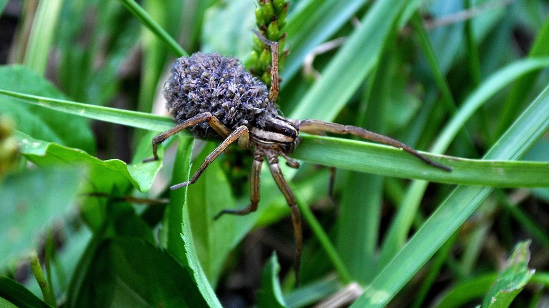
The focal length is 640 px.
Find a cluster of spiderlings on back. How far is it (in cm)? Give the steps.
Location: (217, 93)
Edge pixels: (169, 80), (275, 108)
Size in pixels = sqrt((275 - 169)^2 + (108 - 80)^2) = 110 px
Actual size: about 1.8 cm
Depth = focal length * actual size / size in pixels = 640 * 1.8 / 110 = 10.5 cm
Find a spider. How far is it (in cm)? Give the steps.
Location: (246, 122)
Edge pixels: (169, 78), (448, 170)
Size in pixels = sqrt((448 - 169)^2 + (170 - 78)^2) = 294 px
Actual size: about 4.9 cm
Depth = focal length * actual size / size in pixels = 640 * 4.9 / 294 = 10.7 cm
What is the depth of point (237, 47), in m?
0.138
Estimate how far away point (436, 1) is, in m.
0.157
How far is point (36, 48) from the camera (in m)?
0.126
